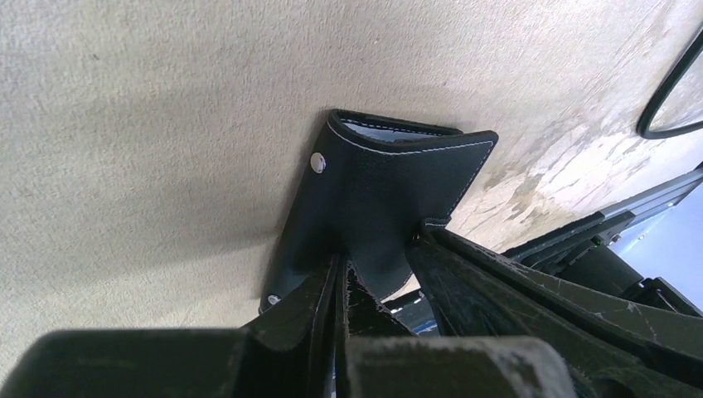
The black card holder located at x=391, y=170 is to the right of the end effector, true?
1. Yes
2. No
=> 1. Yes
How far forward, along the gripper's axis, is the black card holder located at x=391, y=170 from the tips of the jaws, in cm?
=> 0.8 centimetres.
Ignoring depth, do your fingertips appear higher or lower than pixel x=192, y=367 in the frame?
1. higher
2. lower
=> 1. higher
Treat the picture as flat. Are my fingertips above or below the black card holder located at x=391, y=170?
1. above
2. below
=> 2. below
